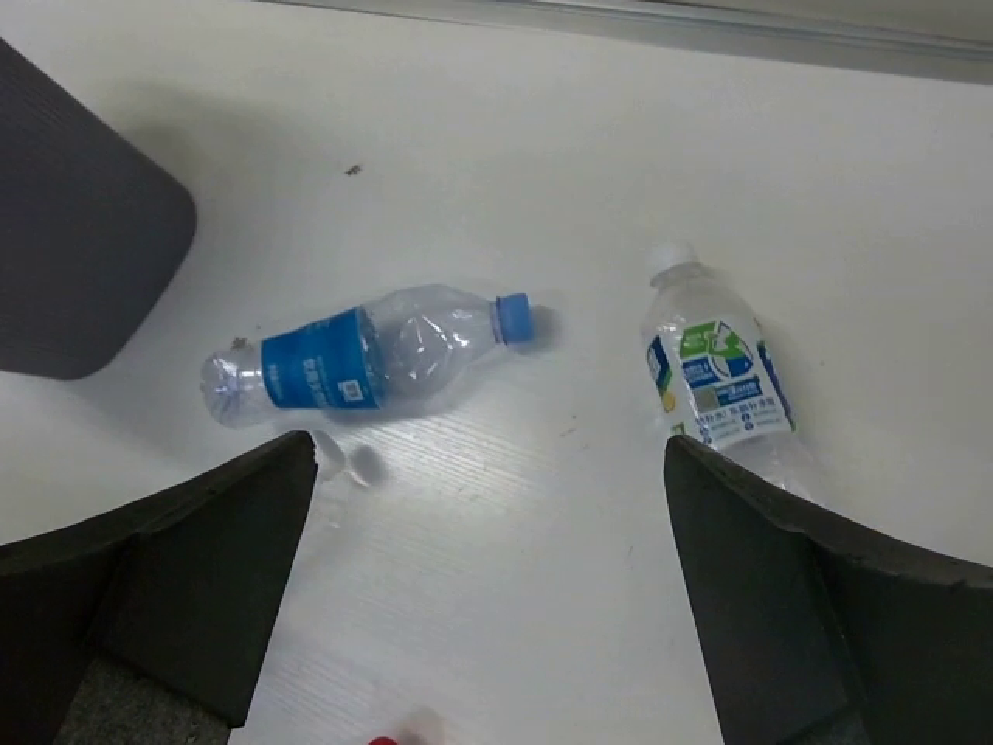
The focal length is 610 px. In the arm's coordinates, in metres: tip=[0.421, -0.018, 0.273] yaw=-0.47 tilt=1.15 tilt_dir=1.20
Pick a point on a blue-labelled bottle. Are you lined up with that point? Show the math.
Blue-labelled bottle: pixel (388, 353)
Going straight down, the gripper lands at: (586, 502)
Error right in the image ~ -0.121 m
Error up in the image ~ 0.093 m
Image right, in the arm's axes = (cos(yaw), sin(yaw)) = (cos(-0.47), sin(-0.47)) = (0.892, -0.453)
Image up, in the arm's axes = (-sin(yaw), cos(yaw)) = (0.453, 0.892)
Move = error right * image right + error up * image up = -0.121 * (0.892, -0.453) + 0.093 * (0.453, 0.892) = (-0.066, 0.138) m
Goal = tip + move = (0.421, -0.018) + (-0.066, 0.138) = (0.355, 0.120) m
Distance to move = sqrt((-0.066)**2 + 0.138**2) = 0.153 m
Lined up (within 0.02 m)? 0.153 >= 0.02, so no
